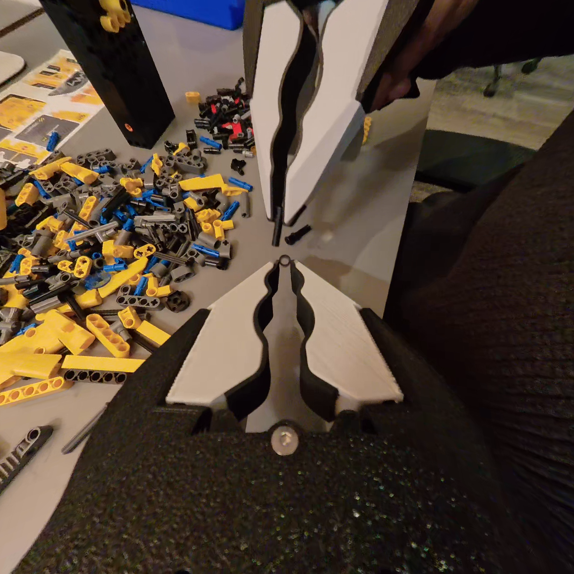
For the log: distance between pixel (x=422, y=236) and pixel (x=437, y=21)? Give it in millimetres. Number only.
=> 134
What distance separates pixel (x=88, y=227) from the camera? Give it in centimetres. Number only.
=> 19
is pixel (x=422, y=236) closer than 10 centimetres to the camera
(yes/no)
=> no
